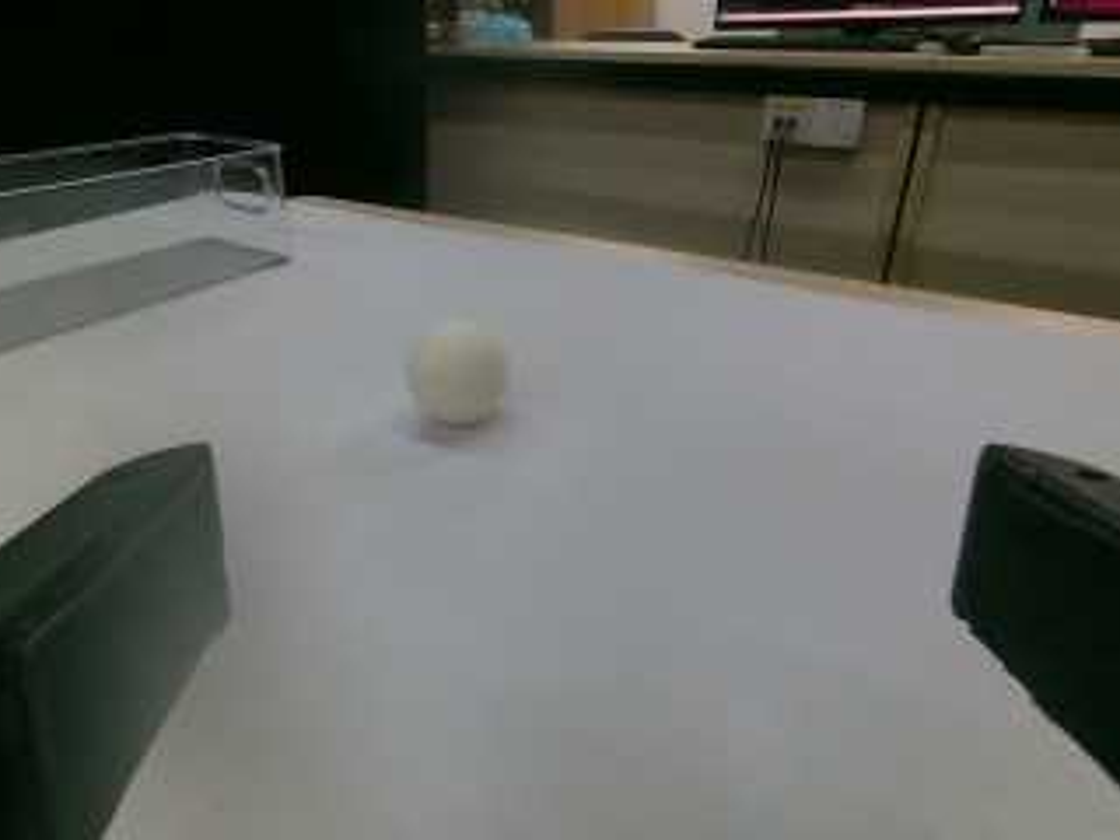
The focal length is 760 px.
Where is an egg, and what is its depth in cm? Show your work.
Position in the image: (456, 372)
Edges: (458, 320), (458, 425)
Size in pixels = 425 - 320 = 105 px
Actual size ≈ 4.0 cm
Depth = focal length · actual size / size in pixels = 760 · 4.0 / 105 = 29.0 cm
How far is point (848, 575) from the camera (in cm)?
22.0
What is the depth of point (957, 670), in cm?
18.8
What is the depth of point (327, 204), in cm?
64.8
